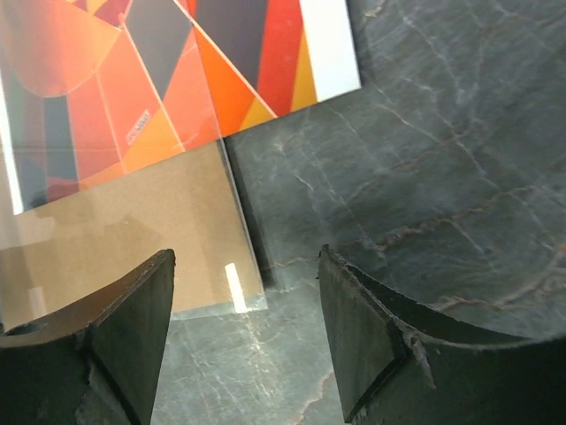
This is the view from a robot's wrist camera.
Which one is more distant from the lens: the spot at pixel 93,147 or the spot at pixel 359,386?
The spot at pixel 93,147.
What's the depth to the spot at pixel 199,73?
Approximately 17 centimetres.
camera to the spot at pixel 462,132 distance pls
Approximately 12 centimetres.
